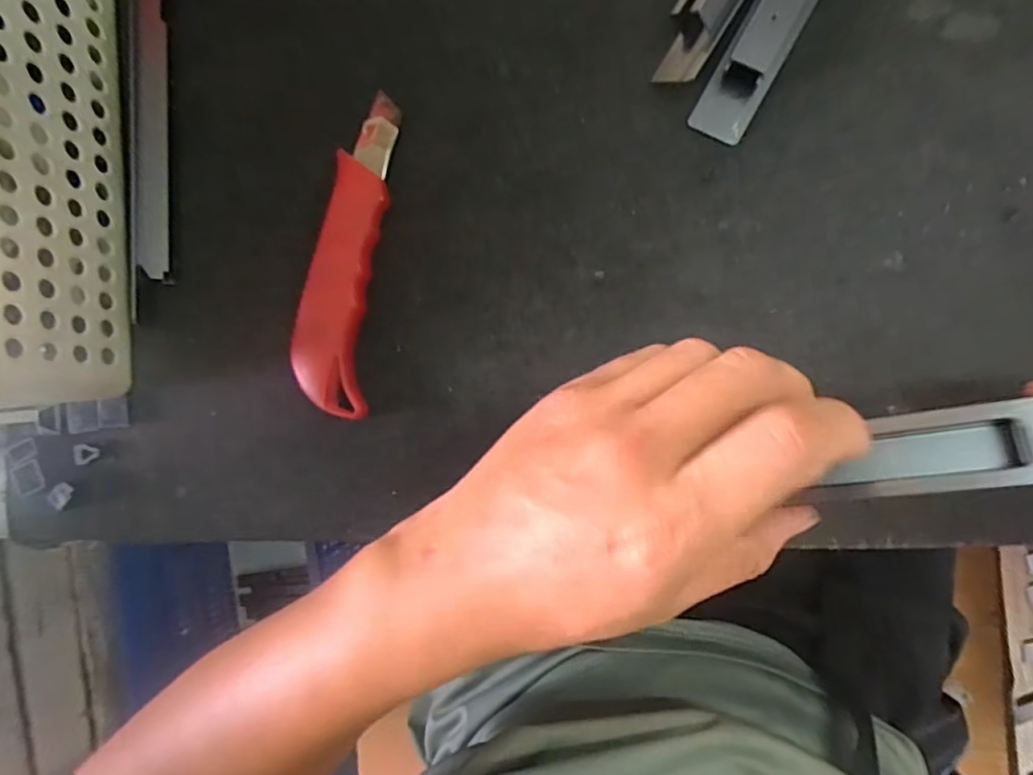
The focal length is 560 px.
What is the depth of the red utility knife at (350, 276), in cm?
28.5
